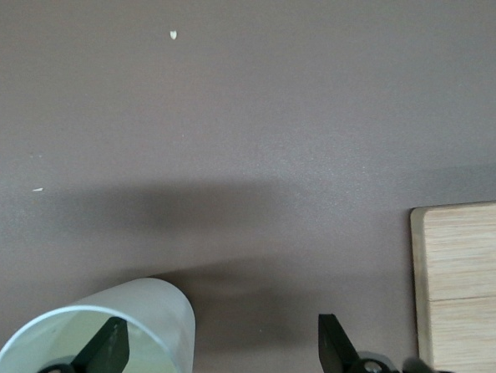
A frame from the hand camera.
Relative to where the gripper currently aims, the wooden board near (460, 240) lies 13.2cm right and 3.6cm up.
Ignoring sideways offset, the wooden board is ahead of the fingertips along the gripper's pointing direction by 1.8cm.
